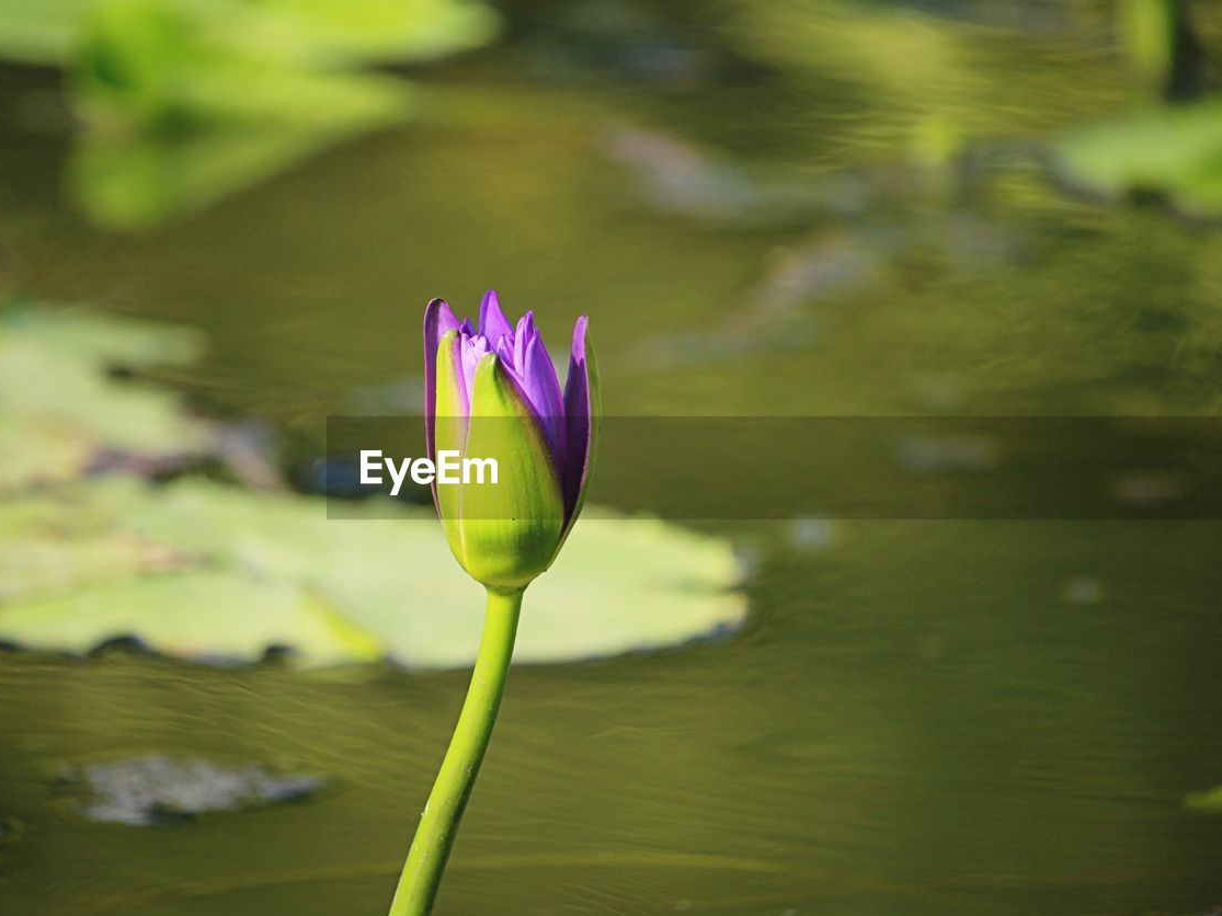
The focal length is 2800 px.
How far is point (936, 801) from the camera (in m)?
0.953
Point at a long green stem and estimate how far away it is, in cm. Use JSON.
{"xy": [456, 770], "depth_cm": 68.5}
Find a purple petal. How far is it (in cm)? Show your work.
Pixel: (577, 420)
Edges: (568, 526), (582, 316)
Size in pixels = sqrt((582 - 568)^2 + (526 - 316)^2) = 210 px
True size: about 5.2 cm
Distance = focal length * true size / size in pixels = 2800 * 5.2 / 210 = 69.3 cm
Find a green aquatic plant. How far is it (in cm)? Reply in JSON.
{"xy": [498, 523], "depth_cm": 68.9}
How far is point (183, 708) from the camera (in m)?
1.015
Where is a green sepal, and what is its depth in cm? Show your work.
Pixel: (449, 430)
Edges: (449, 331), (460, 561)
Size in pixels = sqrt((460 - 449)^2 + (561 - 331)^2) = 230 px
True size: about 5.6 cm
Distance = focal length * true size / size in pixels = 2800 * 5.6 / 230 = 68.2 cm
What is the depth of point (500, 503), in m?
0.688
